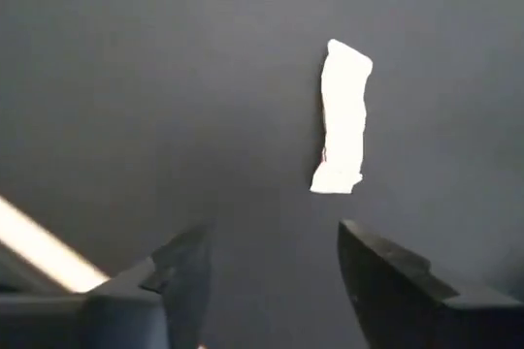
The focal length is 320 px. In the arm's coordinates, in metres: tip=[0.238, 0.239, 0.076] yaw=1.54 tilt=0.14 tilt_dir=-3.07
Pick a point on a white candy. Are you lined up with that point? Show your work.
White candy: pixel (343, 114)
Where the gripper would land: (271, 175)
Gap right in the image ≈ 0.040 m
Gap up in the image ≈ 0.037 m
Image right, in the arm's axes = (cos(yaw), sin(yaw)) = (cos(1.54), sin(1.54)) = (0.031, 1.000)
Image up, in the arm's axes = (-sin(yaw), cos(yaw)) = (-1.000, 0.031)
Move = gap right × image right + gap up × image up = 0.040 × (0.031, 1.000) + 0.037 × (-1.000, 0.031) = (-0.036, 0.041) m
Target = tip + move = (0.238, 0.239) + (-0.036, 0.041) = (0.202, 0.280) m
Distance to move = √((-0.036)² + 0.041²) = 0.055 m
Lined up (within 0.02 m)? 0.055 ≥ 0.02, so no
